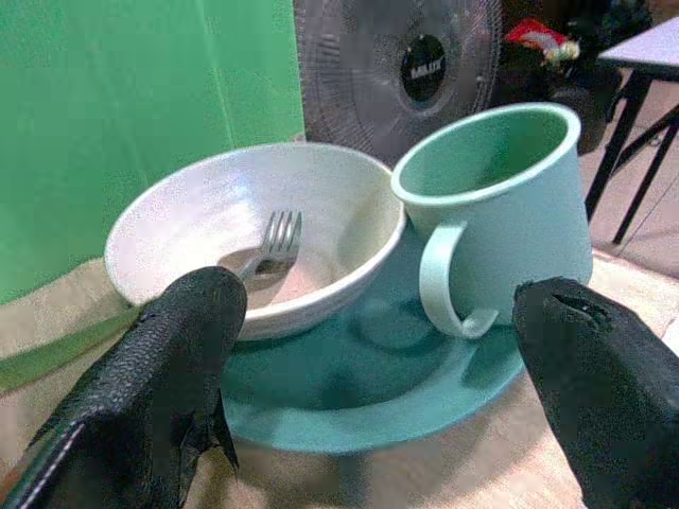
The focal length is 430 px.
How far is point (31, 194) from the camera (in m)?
0.266
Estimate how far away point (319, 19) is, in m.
0.535
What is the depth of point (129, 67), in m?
0.282
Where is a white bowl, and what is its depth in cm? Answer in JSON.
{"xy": [208, 212], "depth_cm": 27.1}
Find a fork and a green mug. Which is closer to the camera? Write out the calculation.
Fork: pixel (277, 253), depth ≈ 26.9 cm
Green mug: pixel (491, 248), depth ≈ 17.4 cm
Comparison: 17.4 < 26.9
Answer: green mug
